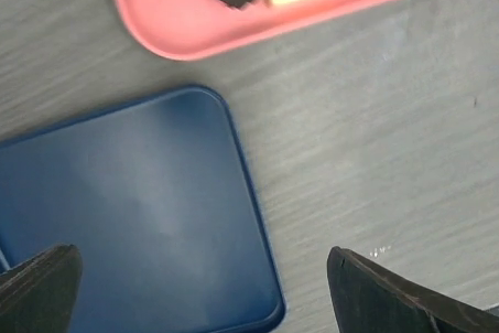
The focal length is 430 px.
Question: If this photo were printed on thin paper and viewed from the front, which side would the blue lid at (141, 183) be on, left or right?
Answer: Left

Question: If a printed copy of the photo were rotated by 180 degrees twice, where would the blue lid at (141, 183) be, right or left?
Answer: Left

